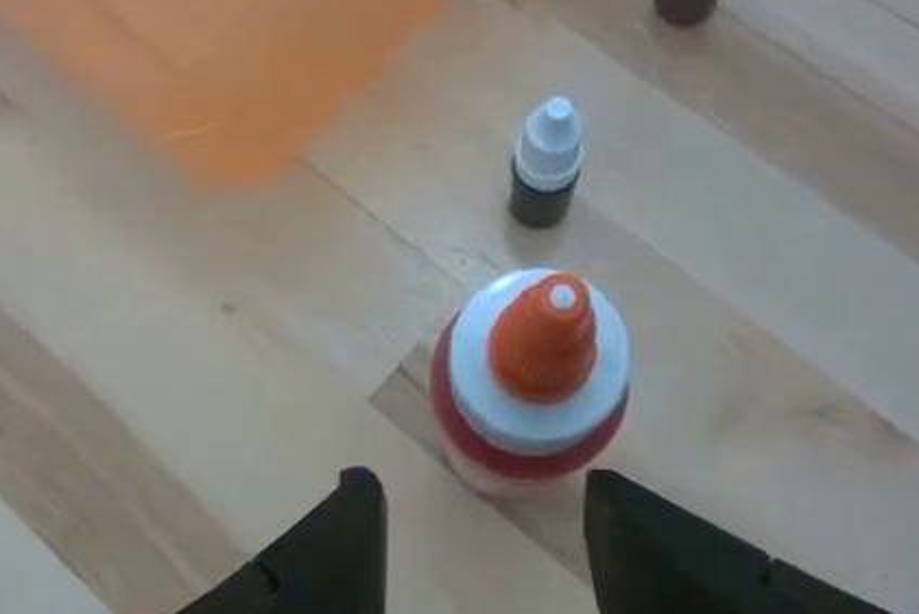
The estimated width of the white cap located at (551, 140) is fifteen millimetres.
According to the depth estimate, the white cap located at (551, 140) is one hundred seventy-two millimetres from the camera.
